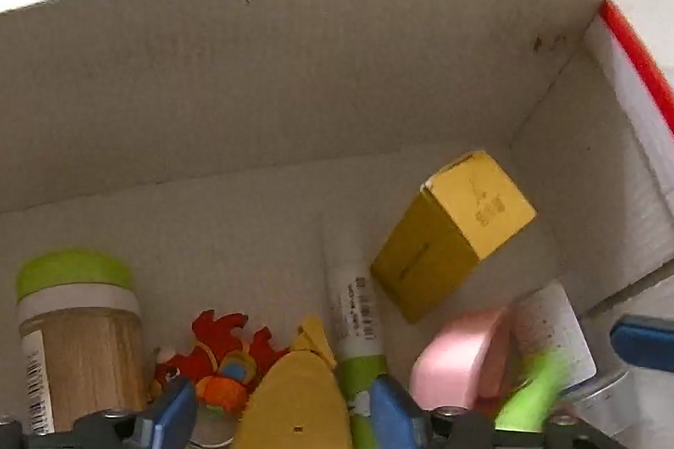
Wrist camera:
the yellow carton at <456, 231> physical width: 0.029 metres
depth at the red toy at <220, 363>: 0.186 metres
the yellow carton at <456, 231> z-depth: 0.151 metres
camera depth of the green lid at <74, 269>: 0.164 metres
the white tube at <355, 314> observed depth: 0.196 metres
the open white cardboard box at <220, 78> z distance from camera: 0.175 metres
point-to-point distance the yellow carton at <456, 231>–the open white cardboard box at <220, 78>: 0.096 metres
